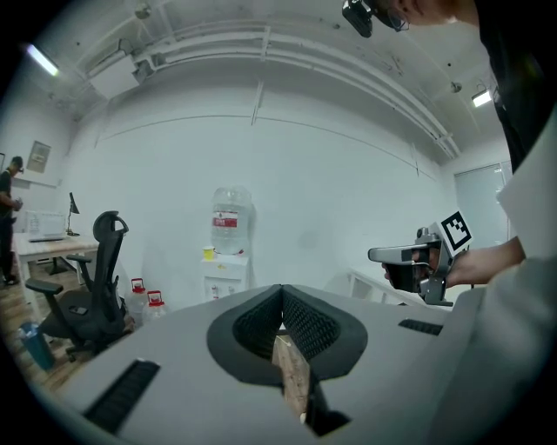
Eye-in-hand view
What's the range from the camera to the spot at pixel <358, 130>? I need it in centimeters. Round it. 127 centimeters.
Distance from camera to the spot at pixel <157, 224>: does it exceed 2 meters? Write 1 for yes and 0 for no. 0
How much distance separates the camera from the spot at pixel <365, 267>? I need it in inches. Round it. 43 inches.
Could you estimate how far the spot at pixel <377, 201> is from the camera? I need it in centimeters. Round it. 126 centimeters.
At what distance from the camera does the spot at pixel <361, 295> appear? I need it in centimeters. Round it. 104 centimeters.
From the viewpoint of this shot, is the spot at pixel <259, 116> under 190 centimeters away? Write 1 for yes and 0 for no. 1
